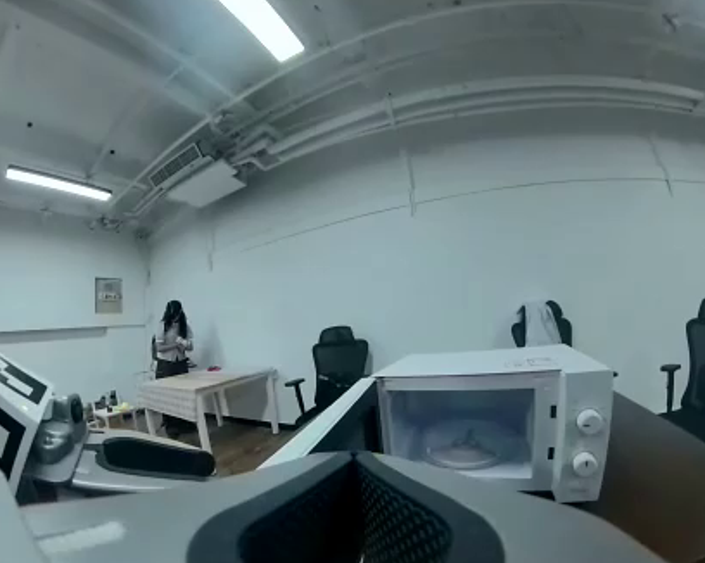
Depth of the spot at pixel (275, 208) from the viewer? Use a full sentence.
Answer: The camera sees the spot at pixel (275, 208) at a depth of 2.90 metres.
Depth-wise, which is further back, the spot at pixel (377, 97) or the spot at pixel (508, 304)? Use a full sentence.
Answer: Of the two, the spot at pixel (377, 97) and the spot at pixel (508, 304), the farther is the spot at pixel (377, 97).
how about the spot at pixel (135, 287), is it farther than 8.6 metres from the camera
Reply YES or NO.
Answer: NO.
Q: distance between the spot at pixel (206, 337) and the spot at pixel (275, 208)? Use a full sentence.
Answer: The straight-line distance between the spot at pixel (206, 337) and the spot at pixel (275, 208) is 1.87 metres.
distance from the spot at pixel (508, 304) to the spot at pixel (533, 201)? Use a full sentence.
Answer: From the spot at pixel (508, 304) to the spot at pixel (533, 201) it is 0.89 metres.
